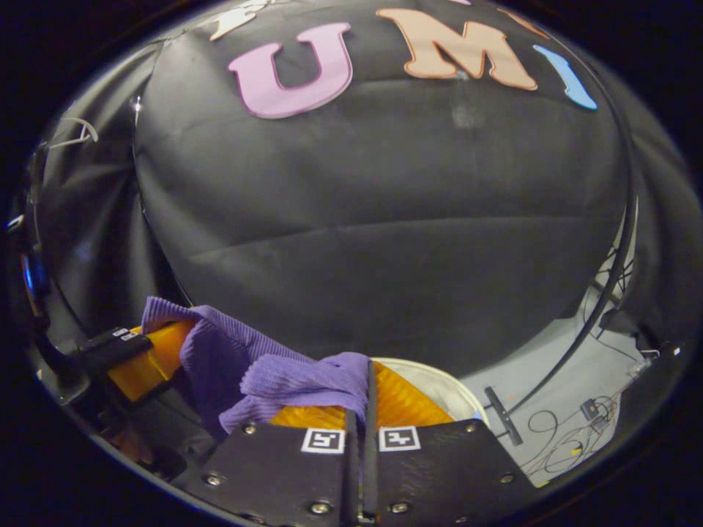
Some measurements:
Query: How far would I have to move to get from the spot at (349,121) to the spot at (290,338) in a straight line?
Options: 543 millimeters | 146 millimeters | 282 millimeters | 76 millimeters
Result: 543 millimeters
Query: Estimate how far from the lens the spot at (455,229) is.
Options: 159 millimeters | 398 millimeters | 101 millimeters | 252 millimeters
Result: 398 millimeters
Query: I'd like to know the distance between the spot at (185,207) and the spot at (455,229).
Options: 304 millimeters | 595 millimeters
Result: 595 millimeters
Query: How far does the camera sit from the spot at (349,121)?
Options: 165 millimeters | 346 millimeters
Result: 346 millimeters
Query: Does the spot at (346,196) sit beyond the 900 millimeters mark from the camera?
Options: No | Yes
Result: No
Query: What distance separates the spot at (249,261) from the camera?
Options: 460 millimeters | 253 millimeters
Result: 460 millimeters
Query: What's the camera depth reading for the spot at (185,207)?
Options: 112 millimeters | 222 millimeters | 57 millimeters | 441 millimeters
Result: 441 millimeters
